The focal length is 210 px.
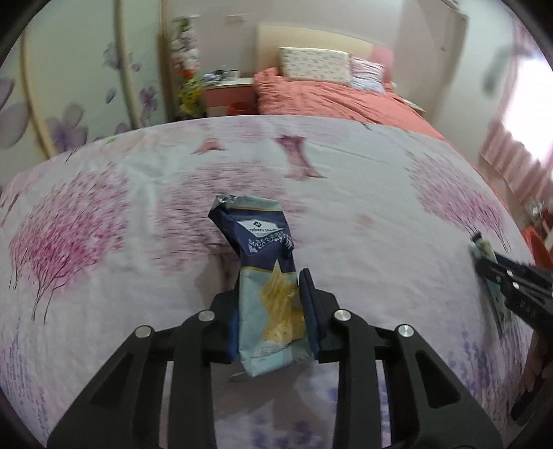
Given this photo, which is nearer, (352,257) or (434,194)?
(352,257)

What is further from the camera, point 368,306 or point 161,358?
point 368,306

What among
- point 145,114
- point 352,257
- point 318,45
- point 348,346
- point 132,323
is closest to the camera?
point 348,346

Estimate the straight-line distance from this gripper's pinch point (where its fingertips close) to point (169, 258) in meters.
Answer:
0.07

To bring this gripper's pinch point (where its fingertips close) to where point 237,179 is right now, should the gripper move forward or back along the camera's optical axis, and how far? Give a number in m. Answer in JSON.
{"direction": "forward", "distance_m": 0.062}

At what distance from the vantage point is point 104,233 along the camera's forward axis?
140 mm

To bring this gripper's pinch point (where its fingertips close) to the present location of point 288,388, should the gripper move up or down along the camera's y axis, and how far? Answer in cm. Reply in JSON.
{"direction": "down", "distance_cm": 5.2}

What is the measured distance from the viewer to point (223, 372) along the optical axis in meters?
0.09

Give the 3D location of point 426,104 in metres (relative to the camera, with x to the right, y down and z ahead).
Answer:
(2.087, -1.683, 2.034)

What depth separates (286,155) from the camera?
226 millimetres

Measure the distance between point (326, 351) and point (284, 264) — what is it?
5.0 cm

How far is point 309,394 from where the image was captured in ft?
0.28

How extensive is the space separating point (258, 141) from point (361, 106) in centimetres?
139.6

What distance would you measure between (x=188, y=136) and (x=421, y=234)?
295mm

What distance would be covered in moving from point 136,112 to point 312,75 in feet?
4.69

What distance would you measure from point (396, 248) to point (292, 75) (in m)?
1.83

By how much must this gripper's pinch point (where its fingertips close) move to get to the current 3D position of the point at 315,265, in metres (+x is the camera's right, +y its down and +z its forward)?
(0.027, -0.008, 0.010)

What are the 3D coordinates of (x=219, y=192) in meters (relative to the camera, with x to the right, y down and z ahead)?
(-0.049, -0.029, 0.180)

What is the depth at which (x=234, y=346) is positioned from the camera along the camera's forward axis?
6.5 centimetres

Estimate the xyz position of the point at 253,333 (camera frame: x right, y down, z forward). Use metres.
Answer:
(-0.009, 0.043, 0.077)

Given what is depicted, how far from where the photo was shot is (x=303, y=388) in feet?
0.29

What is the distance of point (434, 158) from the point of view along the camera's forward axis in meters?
0.28

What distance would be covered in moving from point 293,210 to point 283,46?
2034 mm

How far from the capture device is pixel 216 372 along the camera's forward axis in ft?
0.30

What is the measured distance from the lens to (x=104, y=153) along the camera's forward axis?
228 millimetres

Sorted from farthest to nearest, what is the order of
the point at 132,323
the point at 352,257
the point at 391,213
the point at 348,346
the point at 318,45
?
the point at 318,45
the point at 391,213
the point at 352,257
the point at 132,323
the point at 348,346

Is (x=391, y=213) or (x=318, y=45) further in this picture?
(x=318, y=45)
